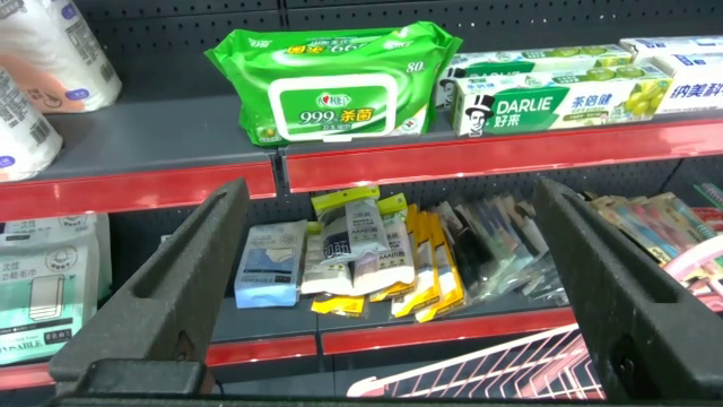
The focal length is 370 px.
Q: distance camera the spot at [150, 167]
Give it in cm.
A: approx. 38.8 centimeters
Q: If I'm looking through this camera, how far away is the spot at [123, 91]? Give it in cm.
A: approx. 49.3 centimeters
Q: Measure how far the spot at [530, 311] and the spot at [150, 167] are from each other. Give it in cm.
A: approx. 96.3 centimeters
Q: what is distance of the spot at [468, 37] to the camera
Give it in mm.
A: approx. 610 millimeters
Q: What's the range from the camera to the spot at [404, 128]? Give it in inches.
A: approx. 15.3 inches
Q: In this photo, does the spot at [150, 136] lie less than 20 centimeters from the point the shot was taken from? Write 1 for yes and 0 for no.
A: 0
